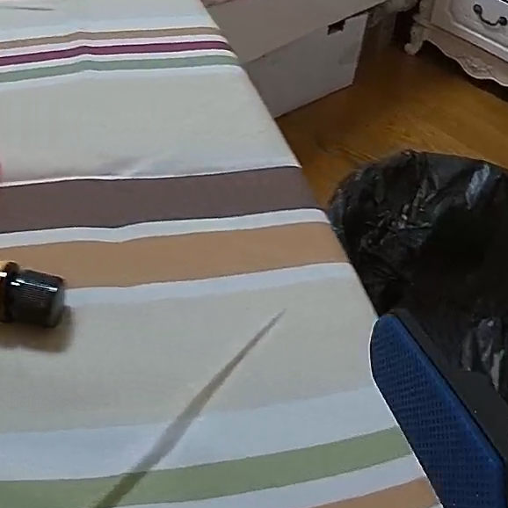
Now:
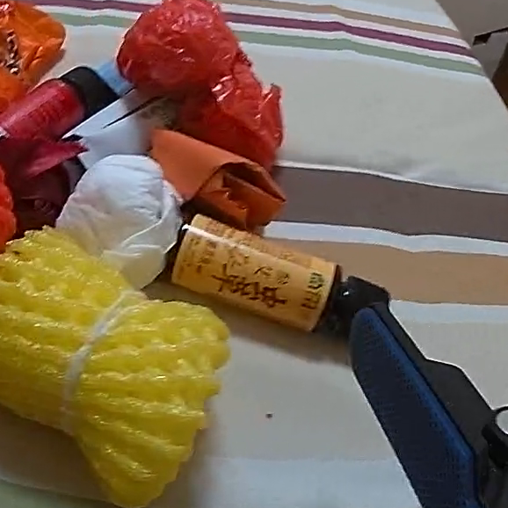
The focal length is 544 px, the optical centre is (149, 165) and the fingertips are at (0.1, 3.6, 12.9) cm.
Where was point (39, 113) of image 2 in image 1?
out of view
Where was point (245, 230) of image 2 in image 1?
out of view
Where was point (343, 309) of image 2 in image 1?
[14, 300]
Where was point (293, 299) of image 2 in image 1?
out of view
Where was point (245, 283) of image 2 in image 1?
out of view
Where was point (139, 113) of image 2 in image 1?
out of view
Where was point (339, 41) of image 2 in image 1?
[80, 64]
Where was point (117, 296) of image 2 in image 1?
out of view
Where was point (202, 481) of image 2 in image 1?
out of view
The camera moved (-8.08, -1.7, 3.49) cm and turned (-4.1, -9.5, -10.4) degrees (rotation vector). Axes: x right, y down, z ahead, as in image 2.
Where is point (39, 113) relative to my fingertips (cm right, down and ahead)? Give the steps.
Match in image 1: out of view, so can't triangulate
Estimated depth ≈ 20.3 cm
Right of the camera = (x − centre x) × depth ÷ focal length = (39 − 149) × 20.3 ÷ 544 = -4.1 cm
Down from the camera = (y − centre y) × depth ÷ focal length = (113 − 165) × 20.3 ÷ 544 = -1.9 cm
From the fingertips = (right, down, depth) − fingertips = (-4.1, -1.9, 20.3) − (0.1, 3.6, 12.9) = (-4.2, -5.5, 7.4) cm
Between the fingers? no
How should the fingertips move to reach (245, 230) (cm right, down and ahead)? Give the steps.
Match in image 1: out of view, so can't triangulate
Estimated depth ≈ 18.0 cm
Right of the camera = (x − centre x) × depth ÷ focal length = (245 − 149) × 18.0 ÷ 544 = 3.2 cm
Down from the camera = (y − centre y) × depth ÷ focal length = (230 − 165) × 18.0 ÷ 544 = 2.2 cm
From the fingertips = (right, down, depth) − fingertips = (3.2, 2.2, 18.0) − (0.1, 3.6, 12.9) = (3.1, -1.4, 5.1) cm
Between the fingers? no
